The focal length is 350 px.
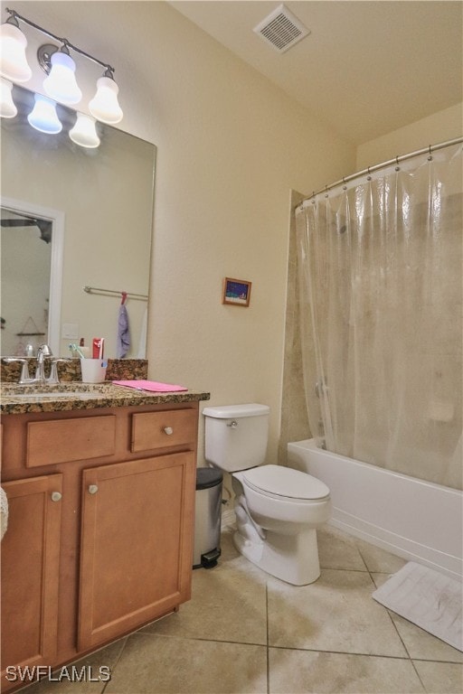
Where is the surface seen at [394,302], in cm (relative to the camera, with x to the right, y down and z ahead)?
(89, -24, 192)

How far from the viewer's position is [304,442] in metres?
2.35

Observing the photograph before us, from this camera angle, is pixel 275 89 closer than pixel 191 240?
No

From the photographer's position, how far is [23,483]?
3.02 ft

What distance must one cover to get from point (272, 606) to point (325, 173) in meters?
2.61

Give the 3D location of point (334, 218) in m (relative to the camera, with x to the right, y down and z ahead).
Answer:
(0.63, -0.79, 2.16)

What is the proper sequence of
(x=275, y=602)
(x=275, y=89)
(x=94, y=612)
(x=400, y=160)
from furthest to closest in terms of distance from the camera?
(x=275, y=89) > (x=400, y=160) > (x=275, y=602) > (x=94, y=612)

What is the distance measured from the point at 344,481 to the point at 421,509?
42 centimetres

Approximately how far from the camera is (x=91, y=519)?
104 centimetres

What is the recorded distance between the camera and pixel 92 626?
3.46 ft

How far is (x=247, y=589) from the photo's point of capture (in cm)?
151

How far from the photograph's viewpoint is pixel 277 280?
2.28m

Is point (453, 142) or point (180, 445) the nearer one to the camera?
point (180, 445)

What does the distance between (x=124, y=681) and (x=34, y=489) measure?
0.68m

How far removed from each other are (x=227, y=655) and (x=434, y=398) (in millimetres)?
1443

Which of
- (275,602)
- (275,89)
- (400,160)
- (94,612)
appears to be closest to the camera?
(94,612)

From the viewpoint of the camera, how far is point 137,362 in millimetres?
1660

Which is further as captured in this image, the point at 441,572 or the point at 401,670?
the point at 441,572

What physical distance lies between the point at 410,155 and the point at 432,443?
4.79 feet

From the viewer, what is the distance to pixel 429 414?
1823 millimetres

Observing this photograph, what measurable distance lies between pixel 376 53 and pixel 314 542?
100 inches

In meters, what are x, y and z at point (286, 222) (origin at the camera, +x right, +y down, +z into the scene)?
(0.36, -0.81, 2.31)

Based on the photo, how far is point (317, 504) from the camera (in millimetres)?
1508
